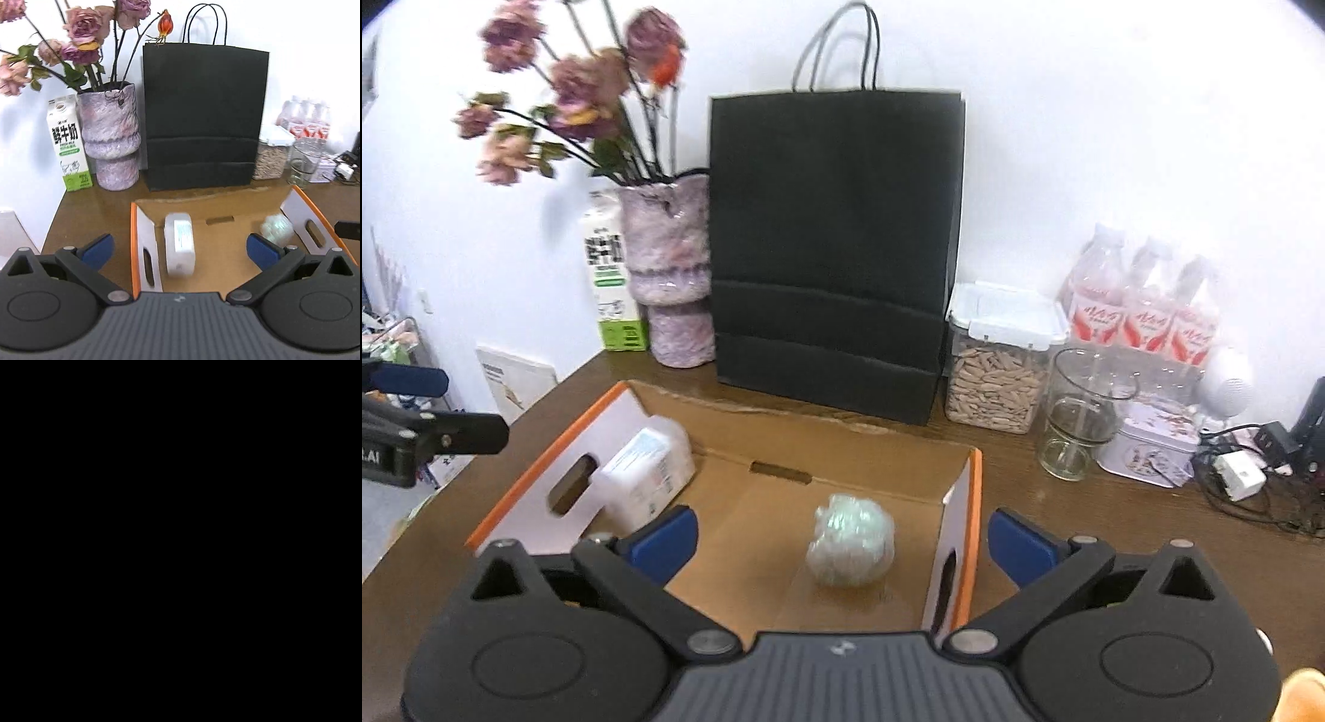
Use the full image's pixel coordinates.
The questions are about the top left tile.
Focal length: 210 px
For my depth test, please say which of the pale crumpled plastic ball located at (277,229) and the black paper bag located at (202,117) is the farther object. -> The black paper bag.
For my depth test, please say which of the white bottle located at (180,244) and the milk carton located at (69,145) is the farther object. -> The milk carton.
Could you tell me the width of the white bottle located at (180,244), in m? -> 0.042 m.
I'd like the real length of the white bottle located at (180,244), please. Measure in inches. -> 4.0 in.
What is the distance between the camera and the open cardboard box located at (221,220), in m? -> 0.408 m.
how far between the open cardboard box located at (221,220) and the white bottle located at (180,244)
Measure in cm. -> 14.8 cm.
